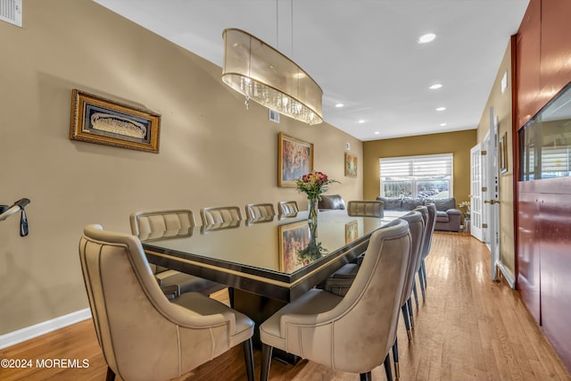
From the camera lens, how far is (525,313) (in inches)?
90.2

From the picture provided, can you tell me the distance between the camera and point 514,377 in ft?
4.96

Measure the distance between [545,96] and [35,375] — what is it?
3.82m

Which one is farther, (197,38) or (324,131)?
(324,131)

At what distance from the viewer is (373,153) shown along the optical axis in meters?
8.58

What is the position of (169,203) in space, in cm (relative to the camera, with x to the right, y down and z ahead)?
(-126, 15, 286)

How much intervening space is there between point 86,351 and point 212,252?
1355mm

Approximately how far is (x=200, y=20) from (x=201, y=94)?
0.87 m

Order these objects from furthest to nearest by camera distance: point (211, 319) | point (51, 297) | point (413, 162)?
point (413, 162) → point (51, 297) → point (211, 319)

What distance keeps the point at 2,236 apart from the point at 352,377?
2516 mm

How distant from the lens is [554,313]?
1735 mm

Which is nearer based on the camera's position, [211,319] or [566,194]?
[211,319]

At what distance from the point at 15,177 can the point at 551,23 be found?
3957 millimetres

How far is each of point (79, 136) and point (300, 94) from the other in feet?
6.09

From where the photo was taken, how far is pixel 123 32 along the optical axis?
8.18 feet

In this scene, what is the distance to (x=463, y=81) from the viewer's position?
403 centimetres

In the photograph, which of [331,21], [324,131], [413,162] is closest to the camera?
[331,21]

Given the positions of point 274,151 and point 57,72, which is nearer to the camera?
point 57,72

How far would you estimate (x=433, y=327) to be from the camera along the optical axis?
2068 millimetres

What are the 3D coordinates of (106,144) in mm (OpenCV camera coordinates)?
(-1603, -408, 2359)

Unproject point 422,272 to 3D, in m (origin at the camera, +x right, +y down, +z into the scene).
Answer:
(1.39, 0.83, 2.66)

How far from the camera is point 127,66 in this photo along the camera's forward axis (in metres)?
2.54

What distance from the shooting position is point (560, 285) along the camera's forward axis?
1.64 m
